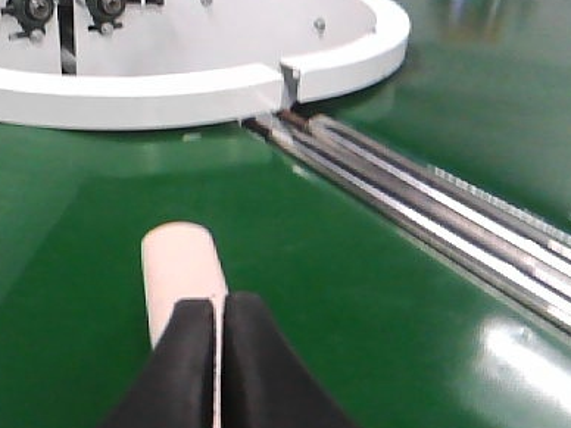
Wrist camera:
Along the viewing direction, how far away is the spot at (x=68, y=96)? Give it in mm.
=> 581 mm
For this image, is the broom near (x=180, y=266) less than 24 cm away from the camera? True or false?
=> false
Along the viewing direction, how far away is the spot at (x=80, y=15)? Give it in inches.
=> 41.8 in
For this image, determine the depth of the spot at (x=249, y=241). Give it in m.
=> 0.485 m
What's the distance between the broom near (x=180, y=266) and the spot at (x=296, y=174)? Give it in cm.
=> 24.0 cm
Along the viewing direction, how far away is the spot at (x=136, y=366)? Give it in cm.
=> 37.3 cm
